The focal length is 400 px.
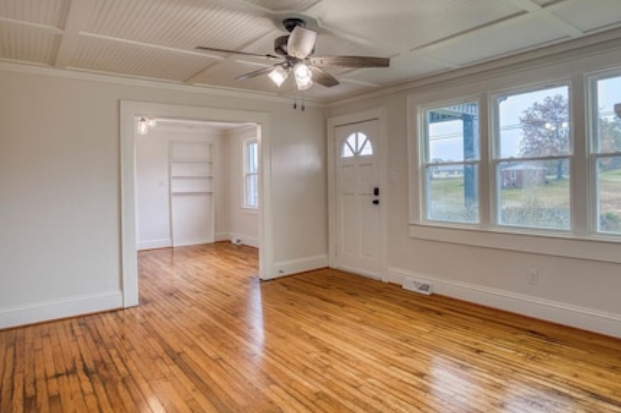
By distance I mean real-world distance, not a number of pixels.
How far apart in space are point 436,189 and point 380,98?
1.39 metres

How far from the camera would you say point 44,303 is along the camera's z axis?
406cm

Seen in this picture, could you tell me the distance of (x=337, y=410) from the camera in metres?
2.34

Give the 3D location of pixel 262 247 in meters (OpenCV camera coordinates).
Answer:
(-0.61, 0.53, 5.34)

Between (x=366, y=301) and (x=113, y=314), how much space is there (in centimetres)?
257

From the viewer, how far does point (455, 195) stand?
166 inches

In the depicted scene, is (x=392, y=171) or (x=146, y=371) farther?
(x=392, y=171)

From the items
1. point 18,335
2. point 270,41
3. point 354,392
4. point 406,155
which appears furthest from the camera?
point 406,155

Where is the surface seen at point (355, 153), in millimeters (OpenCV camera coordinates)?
(638, -730, 5377)

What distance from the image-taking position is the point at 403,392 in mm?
2492

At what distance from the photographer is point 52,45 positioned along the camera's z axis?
3.37m

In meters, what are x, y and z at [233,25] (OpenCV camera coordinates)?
(-0.55, -1.32, 2.86)

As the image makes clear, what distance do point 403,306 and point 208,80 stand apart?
10.5 ft

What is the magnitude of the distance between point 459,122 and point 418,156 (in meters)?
0.63

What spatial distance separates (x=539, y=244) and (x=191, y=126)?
6.65m

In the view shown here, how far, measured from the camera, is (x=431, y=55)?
357cm

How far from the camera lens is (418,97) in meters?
4.47

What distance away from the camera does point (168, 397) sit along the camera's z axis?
2.60m

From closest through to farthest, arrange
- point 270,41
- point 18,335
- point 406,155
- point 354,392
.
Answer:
point 354,392, point 270,41, point 18,335, point 406,155

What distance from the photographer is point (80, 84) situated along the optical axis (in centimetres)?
412

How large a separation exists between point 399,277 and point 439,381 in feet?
7.51

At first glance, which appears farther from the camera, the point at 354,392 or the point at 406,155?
the point at 406,155

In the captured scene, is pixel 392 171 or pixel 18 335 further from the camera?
pixel 392 171
